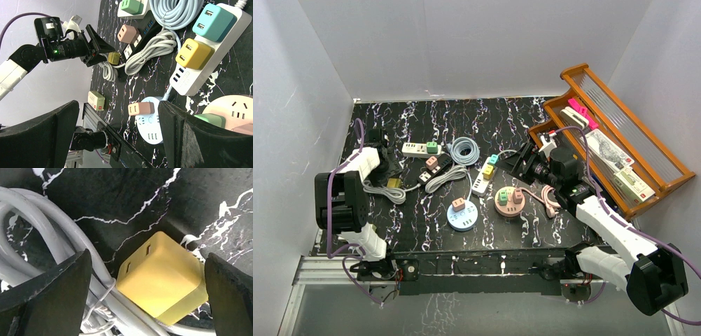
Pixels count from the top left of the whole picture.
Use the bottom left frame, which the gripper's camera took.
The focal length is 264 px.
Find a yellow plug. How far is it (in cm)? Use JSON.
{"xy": [161, 277], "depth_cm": 14.1}
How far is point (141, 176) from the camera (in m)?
0.14
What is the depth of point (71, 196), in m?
0.15
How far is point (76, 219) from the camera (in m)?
0.16
